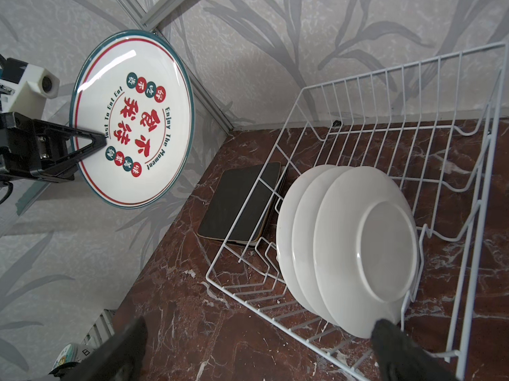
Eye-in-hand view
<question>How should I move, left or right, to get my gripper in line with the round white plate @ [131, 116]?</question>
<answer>Left</answer>
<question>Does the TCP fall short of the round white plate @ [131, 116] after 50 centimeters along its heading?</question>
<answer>No</answer>
